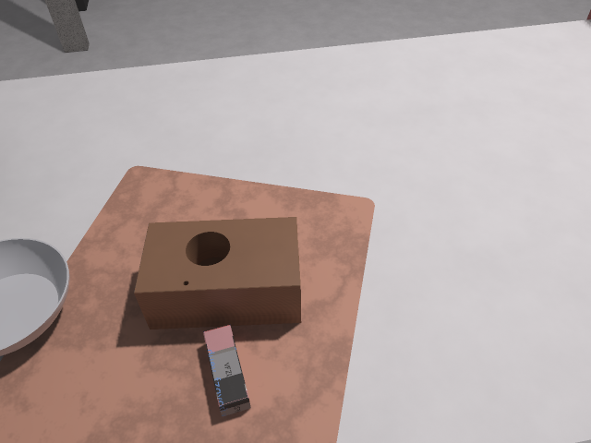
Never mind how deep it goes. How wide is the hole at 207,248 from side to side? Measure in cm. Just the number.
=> 3.9
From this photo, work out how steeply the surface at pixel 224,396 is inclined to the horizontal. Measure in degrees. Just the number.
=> 0
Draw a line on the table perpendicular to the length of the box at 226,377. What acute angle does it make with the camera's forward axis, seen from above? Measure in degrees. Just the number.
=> 73
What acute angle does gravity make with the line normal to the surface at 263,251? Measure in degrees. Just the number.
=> 0
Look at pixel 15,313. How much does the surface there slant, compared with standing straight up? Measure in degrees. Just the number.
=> 90
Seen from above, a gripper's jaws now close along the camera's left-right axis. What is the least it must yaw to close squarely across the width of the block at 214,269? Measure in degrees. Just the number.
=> 89
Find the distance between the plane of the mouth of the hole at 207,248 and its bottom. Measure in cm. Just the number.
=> 3.7
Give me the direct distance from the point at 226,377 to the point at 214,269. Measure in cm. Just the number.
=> 8.9
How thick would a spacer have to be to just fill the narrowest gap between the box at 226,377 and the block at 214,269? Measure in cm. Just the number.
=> 1.0
